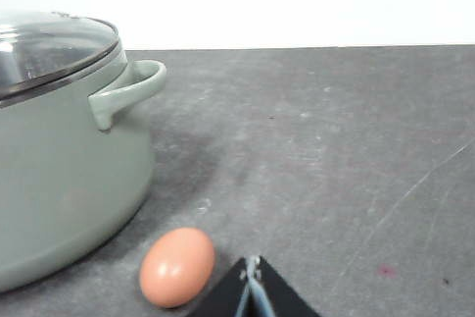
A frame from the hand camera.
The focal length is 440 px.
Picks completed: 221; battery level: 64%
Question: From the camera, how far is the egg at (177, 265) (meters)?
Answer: It's about 0.276 m away.

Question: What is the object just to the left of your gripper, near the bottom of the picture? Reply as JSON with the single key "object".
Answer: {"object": "egg"}

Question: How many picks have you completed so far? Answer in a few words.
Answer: 221 picks

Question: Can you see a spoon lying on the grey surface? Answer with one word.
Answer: No

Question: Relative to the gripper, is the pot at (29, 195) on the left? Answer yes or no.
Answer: Yes.

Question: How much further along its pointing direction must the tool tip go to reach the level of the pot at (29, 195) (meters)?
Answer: About 0.131 m.

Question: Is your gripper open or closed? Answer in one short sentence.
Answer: My gripper is closed.

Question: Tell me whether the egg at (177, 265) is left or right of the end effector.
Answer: Left, as far as I can tell.

